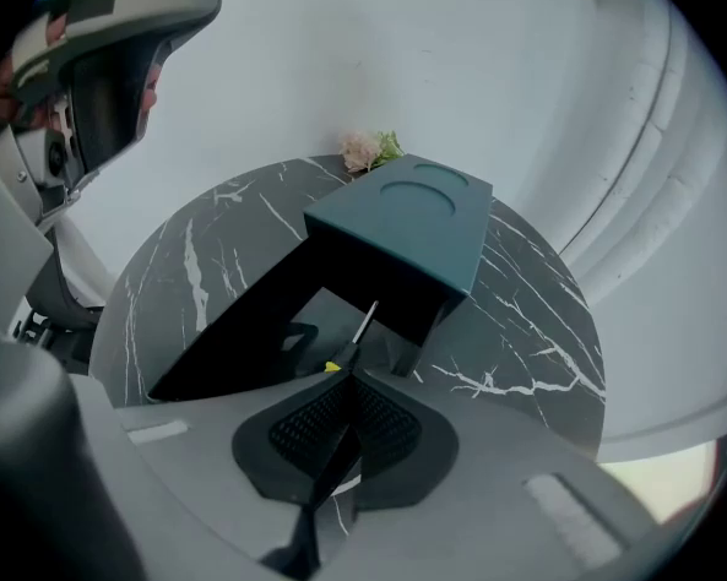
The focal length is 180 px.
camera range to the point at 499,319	175 millimetres.
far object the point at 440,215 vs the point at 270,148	The point at 270,148.
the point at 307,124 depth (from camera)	334 millimetres.
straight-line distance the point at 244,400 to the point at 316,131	523 millimetres.
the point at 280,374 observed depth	136 millimetres.
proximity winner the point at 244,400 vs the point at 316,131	The point at 244,400.
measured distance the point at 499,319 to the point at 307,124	531 millimetres.
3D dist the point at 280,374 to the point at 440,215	198 millimetres.
